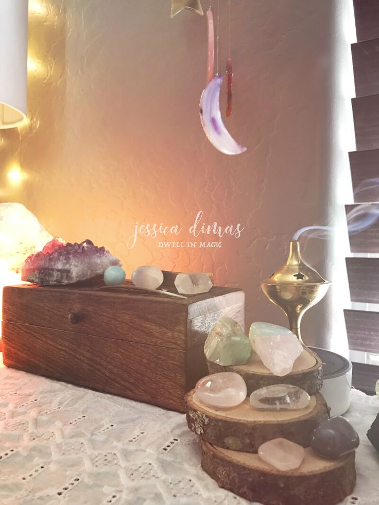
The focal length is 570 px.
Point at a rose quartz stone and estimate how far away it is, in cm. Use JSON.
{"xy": [222, 389], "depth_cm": 35.9}
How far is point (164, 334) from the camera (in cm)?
44.4
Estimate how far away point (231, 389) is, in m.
0.36
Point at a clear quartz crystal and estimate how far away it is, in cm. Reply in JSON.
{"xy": [279, 398], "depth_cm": 35.0}
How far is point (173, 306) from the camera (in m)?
0.44
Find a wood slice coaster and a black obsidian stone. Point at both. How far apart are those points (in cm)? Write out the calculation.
Wood slice coaster: pixel (253, 423), depth ~ 34.0 cm
Black obsidian stone: pixel (334, 438), depth ~ 32.7 cm
Offset in the image plane ~ 4.5 cm
Depth offset = 34.0 - 32.7 = 1.3 cm
Distance = sqrt(offset in the image plane**2 + depth offset**2) = sqrt(4.5**2 + 1.3**2) = 4.7 cm
